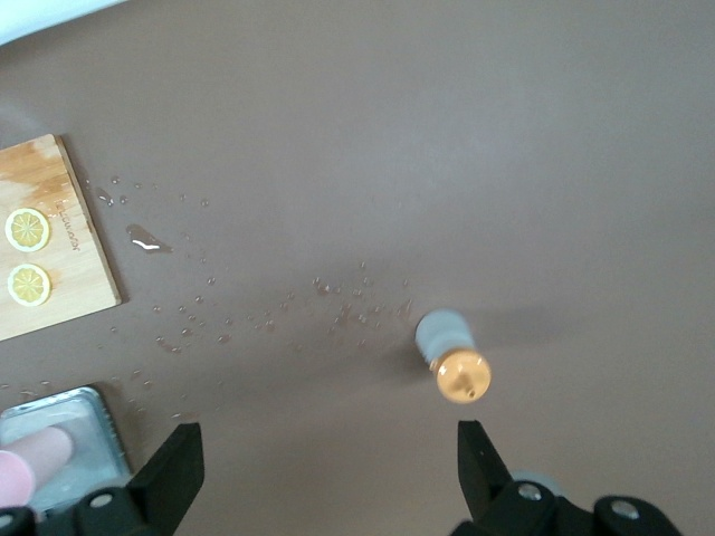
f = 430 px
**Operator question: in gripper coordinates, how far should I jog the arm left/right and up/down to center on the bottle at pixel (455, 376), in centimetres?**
Right: 10.6 cm, down: 7.5 cm

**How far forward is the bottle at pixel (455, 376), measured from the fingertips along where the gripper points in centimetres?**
25.1 cm

